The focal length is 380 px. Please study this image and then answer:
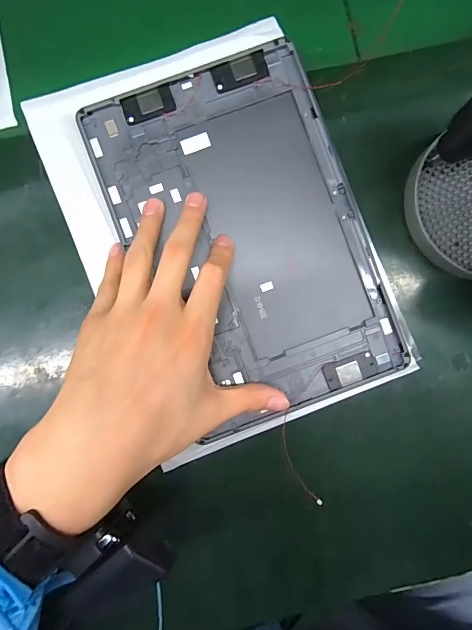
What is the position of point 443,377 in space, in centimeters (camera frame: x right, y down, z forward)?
(15.3, 4.6, 28.0)

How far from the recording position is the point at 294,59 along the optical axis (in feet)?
0.910

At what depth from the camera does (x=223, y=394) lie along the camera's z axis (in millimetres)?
248

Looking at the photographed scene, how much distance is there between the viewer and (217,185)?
28.1cm

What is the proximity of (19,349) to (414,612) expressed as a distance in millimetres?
482

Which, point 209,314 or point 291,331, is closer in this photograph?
point 209,314

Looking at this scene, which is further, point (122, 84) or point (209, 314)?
point (122, 84)

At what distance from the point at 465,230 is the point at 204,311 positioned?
0.661 ft

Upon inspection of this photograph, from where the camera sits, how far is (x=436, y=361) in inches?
11.05

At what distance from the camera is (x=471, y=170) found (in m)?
0.279

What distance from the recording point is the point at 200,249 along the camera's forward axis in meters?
0.275

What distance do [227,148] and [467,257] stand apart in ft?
0.635

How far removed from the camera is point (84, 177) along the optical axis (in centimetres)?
27.4

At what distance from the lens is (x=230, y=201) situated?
0.925ft

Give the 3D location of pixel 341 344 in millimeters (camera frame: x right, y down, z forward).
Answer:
(77, 22, 279)

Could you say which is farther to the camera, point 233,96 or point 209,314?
point 233,96

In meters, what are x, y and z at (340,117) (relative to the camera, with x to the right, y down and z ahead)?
(0.078, -0.147, 0.283)

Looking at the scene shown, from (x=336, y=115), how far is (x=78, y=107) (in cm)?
18.8

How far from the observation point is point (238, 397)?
0.253m

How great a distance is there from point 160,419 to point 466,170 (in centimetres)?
27.6

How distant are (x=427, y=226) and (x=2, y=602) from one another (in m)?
0.336
